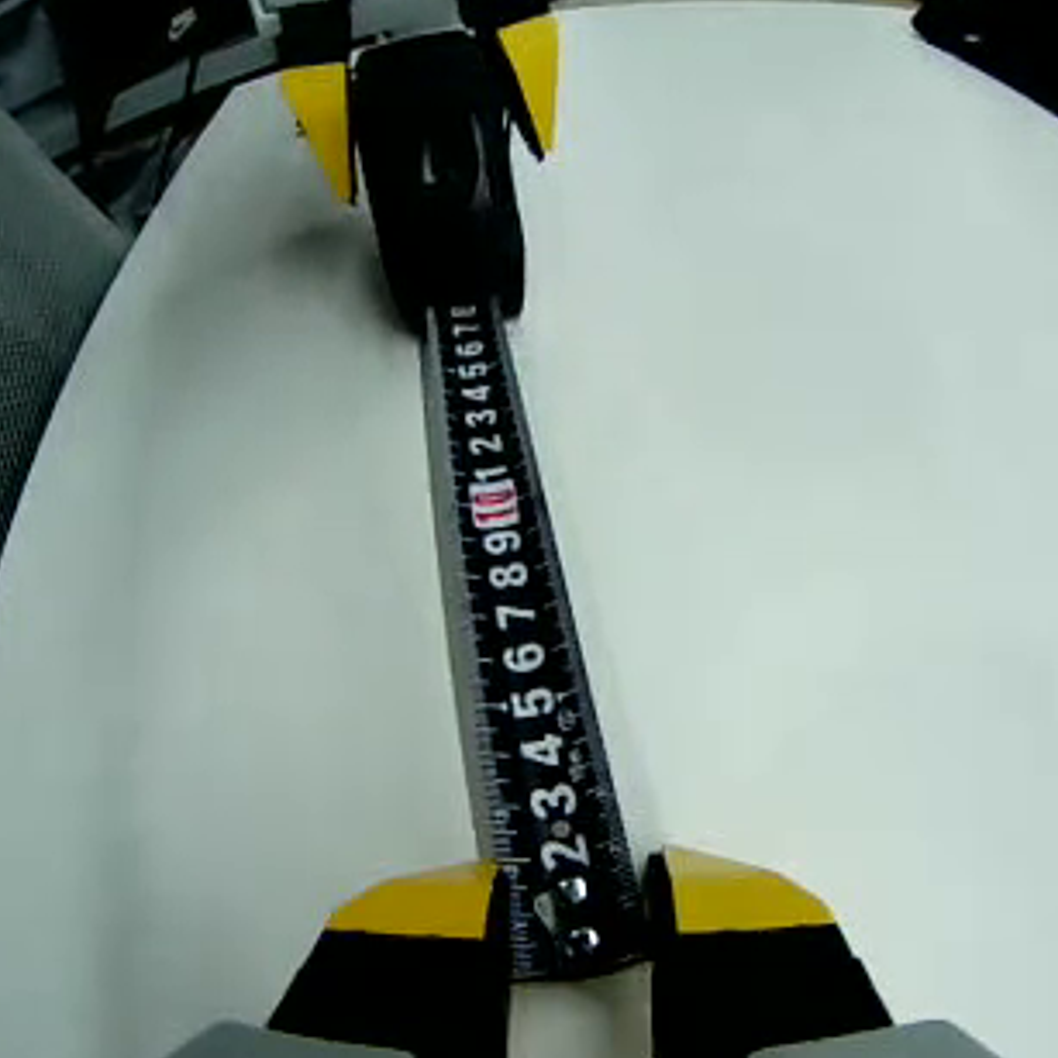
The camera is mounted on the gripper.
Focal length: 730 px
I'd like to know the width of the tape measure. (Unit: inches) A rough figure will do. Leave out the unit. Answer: 1
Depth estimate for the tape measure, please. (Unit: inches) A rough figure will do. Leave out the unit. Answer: 5
